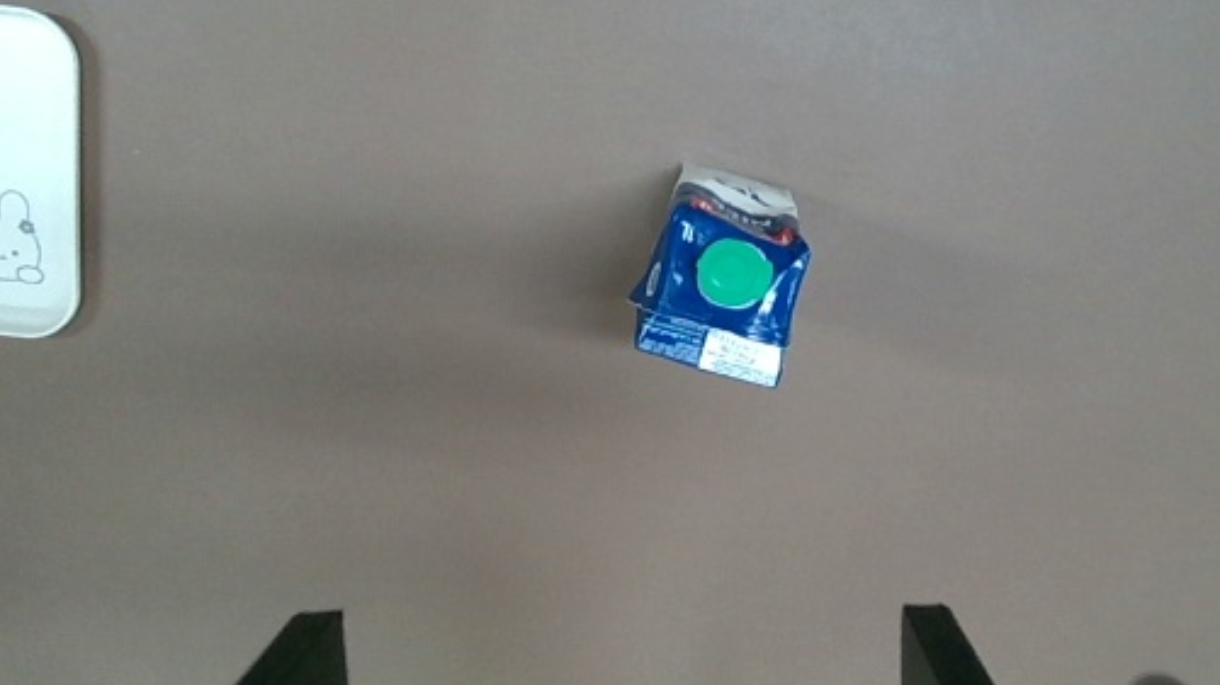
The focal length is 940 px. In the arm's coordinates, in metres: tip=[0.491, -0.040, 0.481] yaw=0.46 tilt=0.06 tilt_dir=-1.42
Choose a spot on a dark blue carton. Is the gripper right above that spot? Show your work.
Dark blue carton: pixel (715, 295)
Where the gripper would land: (668, 301)
Error right in the image ≈ 0.022 m
Error up in the image ≈ 0.002 m
Image right, in the arm's axes = (cos(yaw), sin(yaw)) = (cos(0.46), sin(0.46)) = (0.896, 0.444)
Image up, in the arm's axes = (-sin(yaw), cos(yaw)) = (-0.444, 0.896)
Move = error right × image right + error up × image up = 0.022 × (0.896, 0.444) + 0.002 × (-0.444, 0.896) = (0.019, 0.012) m
New position = tip + move = (0.491, -0.040) + (0.019, 0.012) = (0.510, -0.028) m
Distance to move = √(0.019² + 0.012²) = 0.022 m
Lined up (within 0.02 m)? 0.022 ≥ 0.02, so no
